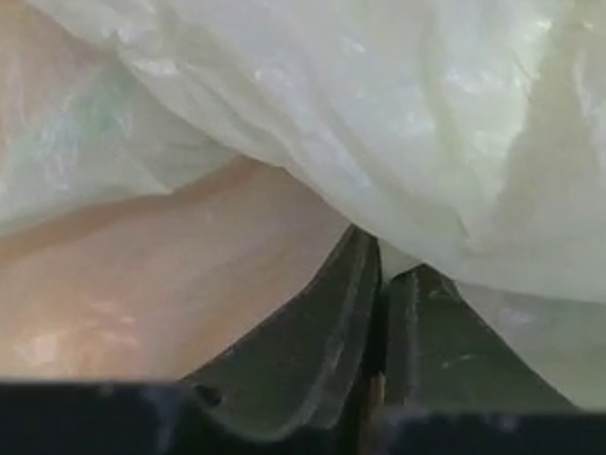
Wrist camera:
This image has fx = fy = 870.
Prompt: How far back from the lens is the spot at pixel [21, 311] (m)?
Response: 0.157m.

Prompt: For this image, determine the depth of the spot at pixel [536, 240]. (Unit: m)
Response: 0.106m.

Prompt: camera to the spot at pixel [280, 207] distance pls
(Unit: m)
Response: 0.144m.

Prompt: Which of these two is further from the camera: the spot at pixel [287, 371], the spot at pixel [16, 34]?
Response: The spot at pixel [16, 34].

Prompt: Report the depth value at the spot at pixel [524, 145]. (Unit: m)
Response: 0.109m.

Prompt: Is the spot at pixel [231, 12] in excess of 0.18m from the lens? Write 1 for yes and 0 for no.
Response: 0

